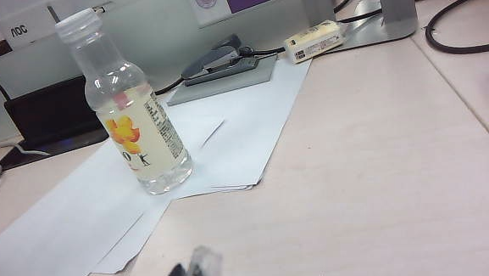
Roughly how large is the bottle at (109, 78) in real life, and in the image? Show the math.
Real span ≈ 20.1 cm
Edges: (74, 14), (171, 188)
Apparent span = sqrt((171 - 74)^2 + (188 - 14)^2) = 199 px
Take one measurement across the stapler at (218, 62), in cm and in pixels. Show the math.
Real span ≈ 5.2 cm
Edges: (214, 47), (222, 77)
Apparent span = sqrt((222 - 214)^2 + (77 - 47)^2) = 31 px
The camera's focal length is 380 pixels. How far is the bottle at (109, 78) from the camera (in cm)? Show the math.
Depth = focal length * real span / apparent span = 380 * 20.1 / 199 = 38.4 cm
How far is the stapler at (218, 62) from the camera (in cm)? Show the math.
Depth = focal length * real span / apparent span = 380 * 5.2 / 31 = 63.7 cm
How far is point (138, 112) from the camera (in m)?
0.385
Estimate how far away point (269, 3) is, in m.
0.617
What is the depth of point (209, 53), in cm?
64.5
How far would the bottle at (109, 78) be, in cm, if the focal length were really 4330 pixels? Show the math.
Depth = focal length * real span / apparent span = 4330 * 20.1 / 199 = 437.4 cm
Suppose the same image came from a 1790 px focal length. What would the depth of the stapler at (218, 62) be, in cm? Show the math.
Depth = focal length * real span / apparent span = 1790 * 5.2 / 31 = 300.3 cm
